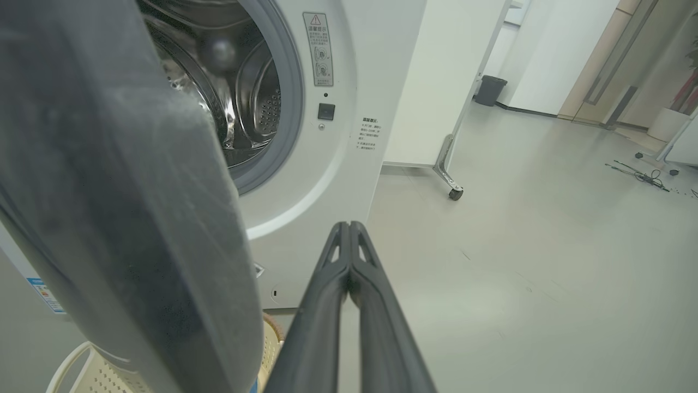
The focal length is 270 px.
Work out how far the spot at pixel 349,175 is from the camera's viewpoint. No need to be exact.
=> 0.39 meters
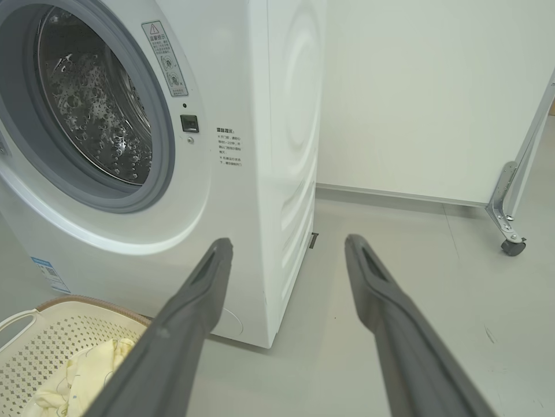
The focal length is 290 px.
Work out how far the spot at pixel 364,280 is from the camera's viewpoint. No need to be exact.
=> 0.09 meters
